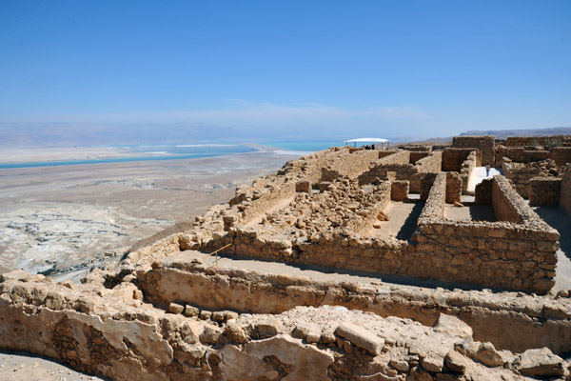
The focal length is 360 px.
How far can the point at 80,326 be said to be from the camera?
18.0 ft

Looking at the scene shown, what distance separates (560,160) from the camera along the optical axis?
20297 millimetres

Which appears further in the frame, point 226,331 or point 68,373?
point 68,373

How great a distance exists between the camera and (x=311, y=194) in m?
15.0

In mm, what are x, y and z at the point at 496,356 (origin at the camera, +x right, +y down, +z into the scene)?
(2064, 1626, 3564)

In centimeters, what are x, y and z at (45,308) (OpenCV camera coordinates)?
(-376, 184, 570)

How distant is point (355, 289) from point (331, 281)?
1.30 feet

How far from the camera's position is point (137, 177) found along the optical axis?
51.6m

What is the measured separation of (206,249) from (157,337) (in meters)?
3.59

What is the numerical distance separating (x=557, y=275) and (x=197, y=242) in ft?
24.6

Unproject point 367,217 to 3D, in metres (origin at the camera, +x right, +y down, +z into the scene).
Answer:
(2.06, 0.68, 9.12)

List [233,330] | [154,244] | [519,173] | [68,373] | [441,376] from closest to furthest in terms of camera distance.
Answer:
1. [441,376]
2. [233,330]
3. [68,373]
4. [154,244]
5. [519,173]

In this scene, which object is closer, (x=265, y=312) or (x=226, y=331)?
(x=226, y=331)

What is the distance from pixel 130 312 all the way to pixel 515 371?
473 centimetres

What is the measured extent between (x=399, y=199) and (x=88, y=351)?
35.0ft

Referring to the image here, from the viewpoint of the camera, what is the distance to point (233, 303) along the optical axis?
6418 millimetres

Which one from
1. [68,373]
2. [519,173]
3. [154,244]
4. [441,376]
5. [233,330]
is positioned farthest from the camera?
[519,173]

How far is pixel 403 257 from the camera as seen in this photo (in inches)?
261

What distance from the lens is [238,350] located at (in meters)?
4.48

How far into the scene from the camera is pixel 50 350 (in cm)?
581

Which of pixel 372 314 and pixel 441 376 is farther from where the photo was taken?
pixel 372 314

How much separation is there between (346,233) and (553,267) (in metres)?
3.34

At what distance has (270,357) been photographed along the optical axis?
4.34 metres
